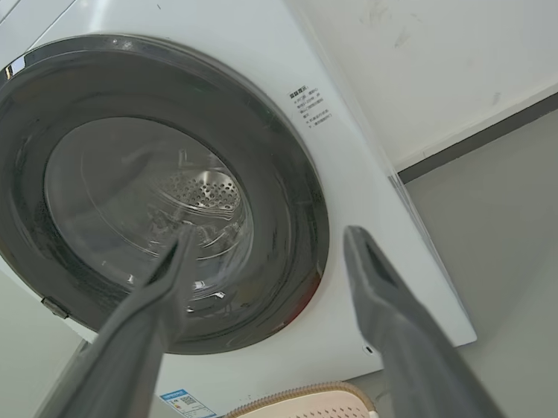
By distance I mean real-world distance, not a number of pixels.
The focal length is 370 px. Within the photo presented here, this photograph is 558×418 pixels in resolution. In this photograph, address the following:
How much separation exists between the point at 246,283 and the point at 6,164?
357 mm

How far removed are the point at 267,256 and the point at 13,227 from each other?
367 millimetres

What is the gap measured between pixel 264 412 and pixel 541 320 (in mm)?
473

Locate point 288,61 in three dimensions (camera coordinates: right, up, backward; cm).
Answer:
(0.9, 15.7, -39.2)

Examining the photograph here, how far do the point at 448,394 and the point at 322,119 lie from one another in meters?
0.384

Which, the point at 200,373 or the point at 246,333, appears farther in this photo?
the point at 200,373

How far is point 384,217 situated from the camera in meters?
0.484

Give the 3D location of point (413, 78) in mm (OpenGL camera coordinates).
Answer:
(344, 336, -958)

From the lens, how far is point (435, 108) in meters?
0.993

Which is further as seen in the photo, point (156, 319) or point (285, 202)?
point (285, 202)

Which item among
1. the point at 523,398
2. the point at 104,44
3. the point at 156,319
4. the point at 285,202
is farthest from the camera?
the point at 523,398

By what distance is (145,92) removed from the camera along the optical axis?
39.0 centimetres

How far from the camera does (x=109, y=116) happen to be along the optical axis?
16.71 inches

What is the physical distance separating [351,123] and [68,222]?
0.445 m

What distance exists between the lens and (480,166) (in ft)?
3.214

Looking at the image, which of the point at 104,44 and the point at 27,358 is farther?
the point at 27,358

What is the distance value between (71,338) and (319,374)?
1.123 meters

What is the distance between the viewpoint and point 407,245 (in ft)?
1.657

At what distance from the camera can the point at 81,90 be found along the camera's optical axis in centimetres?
39.3

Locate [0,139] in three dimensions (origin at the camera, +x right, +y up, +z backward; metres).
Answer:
(-0.340, 0.085, -0.427)

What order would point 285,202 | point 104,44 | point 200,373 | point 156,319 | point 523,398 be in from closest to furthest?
point 156,319, point 104,44, point 285,202, point 523,398, point 200,373

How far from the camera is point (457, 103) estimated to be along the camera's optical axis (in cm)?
97.9

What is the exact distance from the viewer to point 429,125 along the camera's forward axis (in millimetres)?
1015
